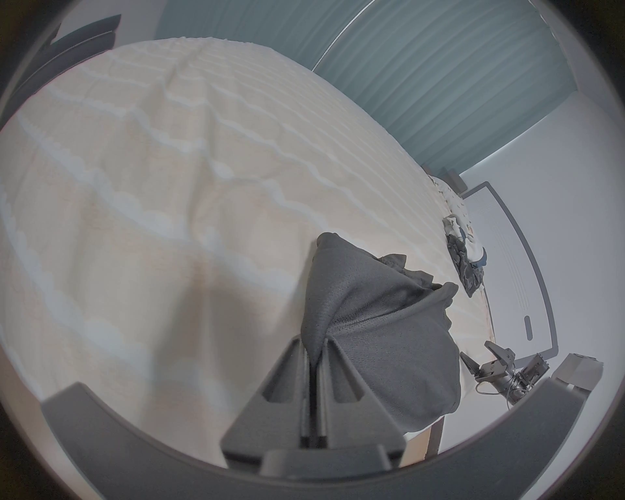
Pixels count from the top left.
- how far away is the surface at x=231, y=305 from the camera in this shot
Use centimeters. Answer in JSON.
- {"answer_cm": 9.3}
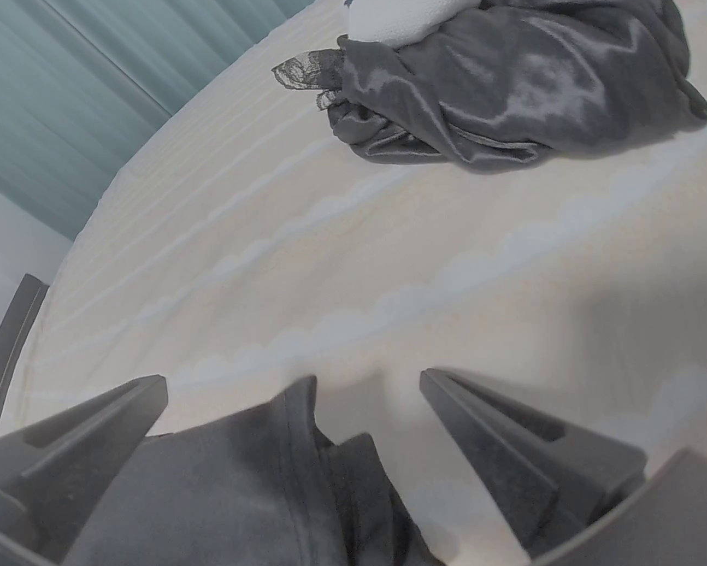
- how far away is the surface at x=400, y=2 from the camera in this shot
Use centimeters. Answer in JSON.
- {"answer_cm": 12.7}
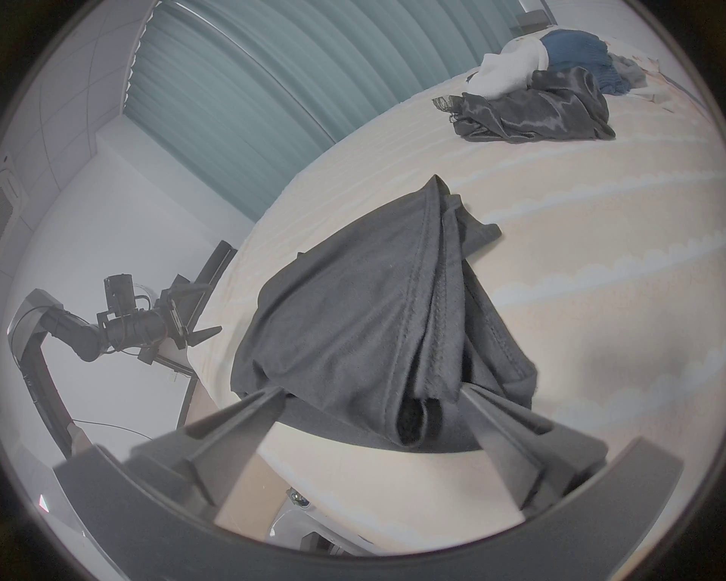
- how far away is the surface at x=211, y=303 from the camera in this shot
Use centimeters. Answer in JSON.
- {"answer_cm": 76.4}
